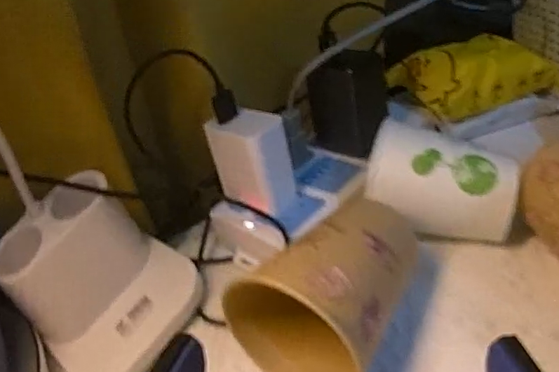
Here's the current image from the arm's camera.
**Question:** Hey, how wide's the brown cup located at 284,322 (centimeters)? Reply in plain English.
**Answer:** The span of the brown cup located at 284,322 from edge to edge is 5.5 cm.

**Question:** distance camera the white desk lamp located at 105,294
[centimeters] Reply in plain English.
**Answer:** In camera coordinates, the white desk lamp located at 105,294 has a depth of 22.3 cm.

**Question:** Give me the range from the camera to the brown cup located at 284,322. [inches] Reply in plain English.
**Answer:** In this image, the depth of the brown cup located at 284,322 is roughly 8.1 in.

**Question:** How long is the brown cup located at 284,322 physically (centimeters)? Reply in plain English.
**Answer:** The actual length of the brown cup located at 284,322 is close to 9.4 cm.

